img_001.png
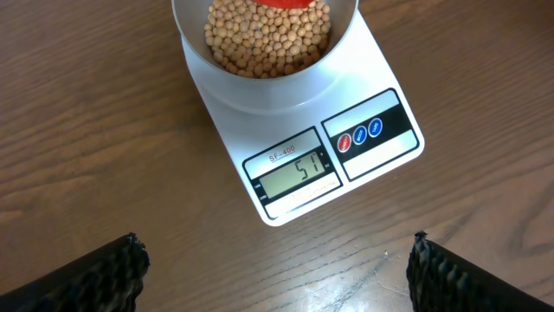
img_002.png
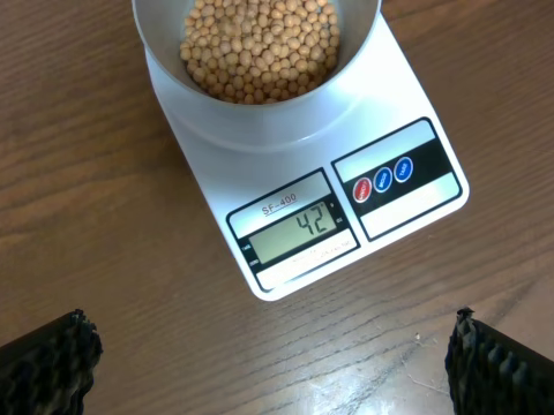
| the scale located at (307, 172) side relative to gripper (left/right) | Right |
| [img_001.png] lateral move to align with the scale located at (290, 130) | Right by 0.9 cm |
